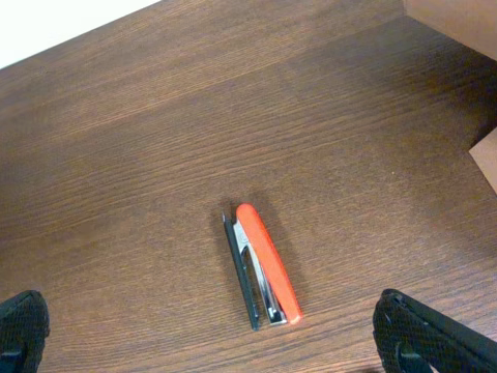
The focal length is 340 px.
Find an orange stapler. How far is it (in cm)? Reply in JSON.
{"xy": [249, 238], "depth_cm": 28.0}
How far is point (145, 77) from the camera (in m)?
0.389
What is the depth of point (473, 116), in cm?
28.4
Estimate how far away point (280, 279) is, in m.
0.266
